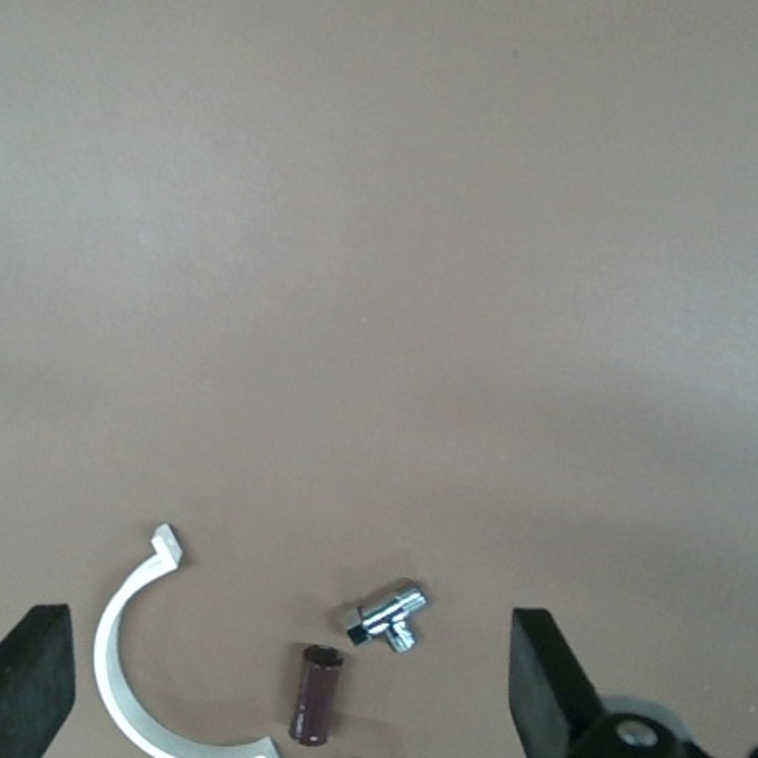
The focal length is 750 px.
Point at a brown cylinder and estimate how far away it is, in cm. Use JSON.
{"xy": [321, 659], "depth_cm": 52.0}
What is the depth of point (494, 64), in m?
0.489
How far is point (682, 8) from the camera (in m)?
0.479
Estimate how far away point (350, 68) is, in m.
0.494
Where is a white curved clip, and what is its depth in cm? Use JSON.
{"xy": [171, 749], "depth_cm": 53.1}
